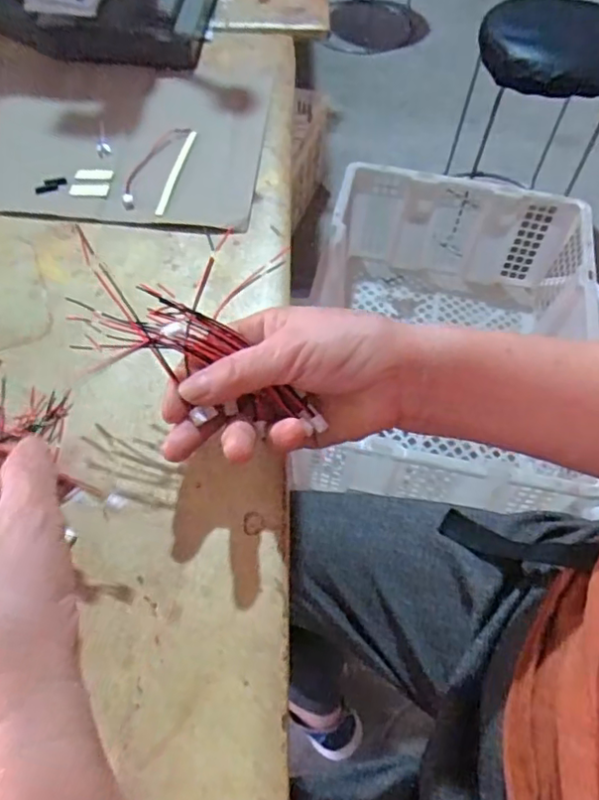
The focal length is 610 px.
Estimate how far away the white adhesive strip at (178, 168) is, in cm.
46.0
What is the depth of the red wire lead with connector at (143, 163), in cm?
46.3
